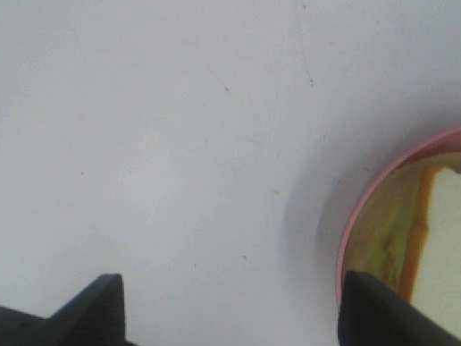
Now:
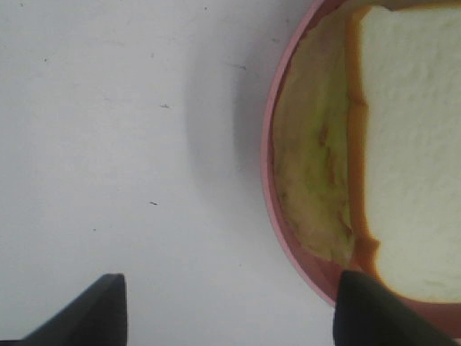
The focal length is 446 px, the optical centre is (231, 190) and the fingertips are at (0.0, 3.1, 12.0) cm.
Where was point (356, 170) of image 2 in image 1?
[410, 270]
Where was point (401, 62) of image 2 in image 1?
[457, 207]
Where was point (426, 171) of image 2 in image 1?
[460, 285]
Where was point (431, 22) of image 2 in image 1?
out of view
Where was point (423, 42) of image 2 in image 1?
out of view
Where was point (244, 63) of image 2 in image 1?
[340, 178]
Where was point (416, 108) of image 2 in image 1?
out of view
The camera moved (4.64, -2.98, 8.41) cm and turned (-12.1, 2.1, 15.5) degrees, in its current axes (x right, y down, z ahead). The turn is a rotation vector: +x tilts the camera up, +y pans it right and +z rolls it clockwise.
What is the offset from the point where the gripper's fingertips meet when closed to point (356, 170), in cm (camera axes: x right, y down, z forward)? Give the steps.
In image 1: (410, 270)
Lens distortion: small
With the camera's turn undone = (410, 270) rotated by (12.1, -2.1, -15.5) degrees = (393, 128)
Disparity in y = 128 - 170 = -42 px
Pixels from centre = 128 - 190 = -62 px
Depth = (focal length * move down - pixels from centre * move ahead) / disparity = (446 * (-2.98) - (-62) * 8.41) / (-42) = (-1329.08 - (-521.42)) / (-42) = -807.66 / (-42) = 19.2 cm
Right of the camera = (x - centre x) * depth / focal length = (356 - 231) * 19.2 / 446 = 5.4 cm
Down from the camera = (y - centre y) * depth / focal length = (170 - 190) * 19.2 / 446 = -0.9 cm
Offset = (right, down, depth) - fingertips = (5.4, -0.9, 19.2) - (0.0, 3.1, 12.0) = (5.4, -4.0, 7.2) cm
Would closing now pinch that exact spot? no
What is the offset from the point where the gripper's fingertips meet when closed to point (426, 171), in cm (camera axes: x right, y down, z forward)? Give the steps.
In image 1: (460, 285)
Lens distortion: small
With the camera's turn undone = (460, 285) rotated by (12.1, -2.1, -15.5) degrees = (442, 129)
Disparity in y = 129 - 171 = -42 px
Pixels from centre = 129 - 190 = -61 px
Depth = (focal length * move down - pixels from centre * move ahead) / disparity = (446 * (-2.98) - (-61) * 8.41) / (-42) = (-1329.08 - (-513.01)) / (-42) = -816.07 / (-42) = 19.4 cm
Right of the camera = (x - centre x) * depth / focal length = (426 - 231) * 19.4 / 446 = 8.5 cm
Down from the camera = (y - centre y) * depth / focal length = (171 - 190) * 19.4 / 446 = -0.8 cm
Offset = (right, down, depth) - fingertips = (8.5, -0.8, 19.4) - (0.0, 3.1, 12.0) = (8.5, -3.9, 7.4) cm
Would closing now pinch that exact spot? no
